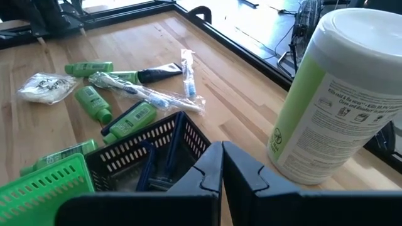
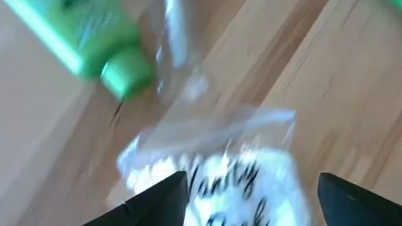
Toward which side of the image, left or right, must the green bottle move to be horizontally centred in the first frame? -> Right
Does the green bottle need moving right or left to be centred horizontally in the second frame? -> Right
